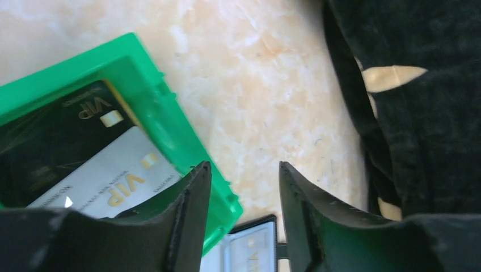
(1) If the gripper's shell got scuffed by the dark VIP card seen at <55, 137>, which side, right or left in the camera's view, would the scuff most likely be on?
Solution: left
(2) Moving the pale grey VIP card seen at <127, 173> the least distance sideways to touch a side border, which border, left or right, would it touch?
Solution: left
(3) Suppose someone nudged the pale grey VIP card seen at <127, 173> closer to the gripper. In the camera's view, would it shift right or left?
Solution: right
